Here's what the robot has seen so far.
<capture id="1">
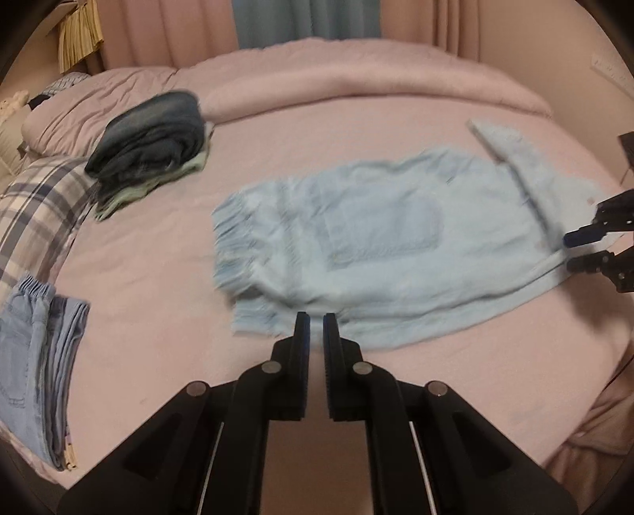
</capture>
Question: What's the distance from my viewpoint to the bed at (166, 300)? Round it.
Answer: 19 cm

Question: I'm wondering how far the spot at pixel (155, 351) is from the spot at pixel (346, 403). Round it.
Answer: 17 cm

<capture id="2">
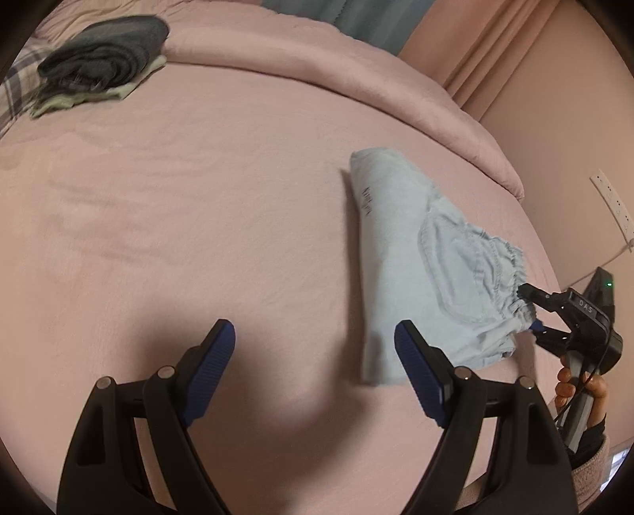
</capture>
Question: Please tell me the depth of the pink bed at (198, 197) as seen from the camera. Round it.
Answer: 17 cm

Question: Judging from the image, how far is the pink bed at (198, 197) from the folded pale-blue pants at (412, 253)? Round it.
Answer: 17 cm

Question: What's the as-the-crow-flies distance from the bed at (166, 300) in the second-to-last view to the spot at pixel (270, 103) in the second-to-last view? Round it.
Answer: 44 cm

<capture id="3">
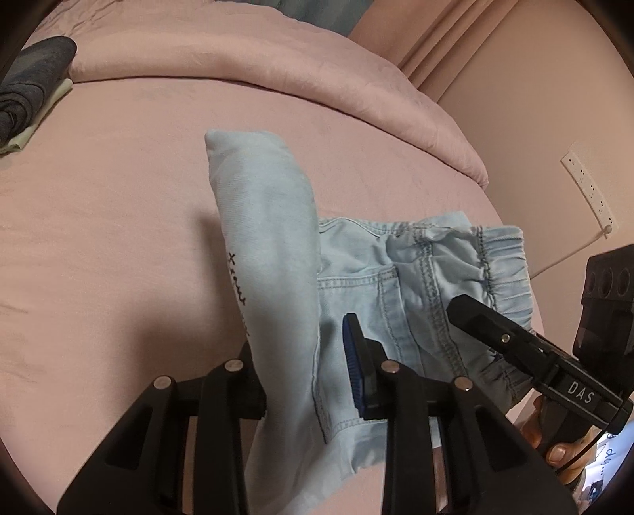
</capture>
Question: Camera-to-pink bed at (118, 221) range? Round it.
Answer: 14 cm

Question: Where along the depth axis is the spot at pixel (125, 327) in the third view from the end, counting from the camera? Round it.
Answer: 17 cm

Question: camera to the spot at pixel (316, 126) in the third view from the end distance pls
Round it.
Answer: 38 cm

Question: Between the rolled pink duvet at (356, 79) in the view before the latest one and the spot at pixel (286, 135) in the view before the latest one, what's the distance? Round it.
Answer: 28 cm

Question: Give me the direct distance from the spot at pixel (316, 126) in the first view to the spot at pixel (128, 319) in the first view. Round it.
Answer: 40 cm

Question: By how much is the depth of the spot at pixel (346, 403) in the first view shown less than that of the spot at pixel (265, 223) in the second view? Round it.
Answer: 12 cm

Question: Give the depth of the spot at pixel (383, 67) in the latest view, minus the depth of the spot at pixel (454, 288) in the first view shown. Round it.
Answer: 57 cm

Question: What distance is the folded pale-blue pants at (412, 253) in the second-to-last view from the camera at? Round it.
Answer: 18 cm

